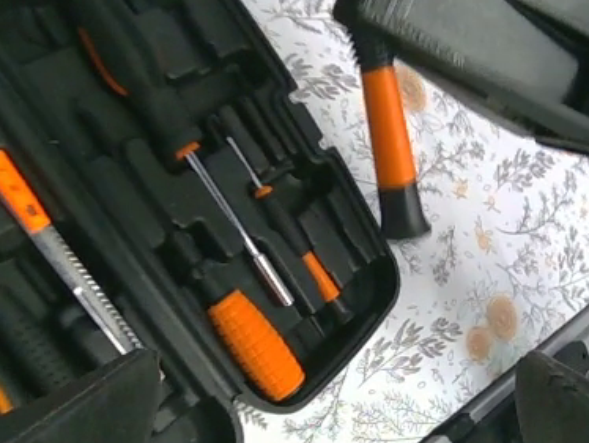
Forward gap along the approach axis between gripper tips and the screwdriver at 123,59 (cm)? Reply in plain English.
In the gripper's forward direction, the gap from the tips to the screwdriver at 123,59 measures 20.4 cm.
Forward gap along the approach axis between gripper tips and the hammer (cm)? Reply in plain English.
In the gripper's forward direction, the gap from the tips to the hammer measures 7.6 cm.
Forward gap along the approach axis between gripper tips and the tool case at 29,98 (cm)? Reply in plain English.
In the gripper's forward direction, the gap from the tips to the tool case measures 16.3 cm.
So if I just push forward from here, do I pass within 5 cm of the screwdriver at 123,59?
No.
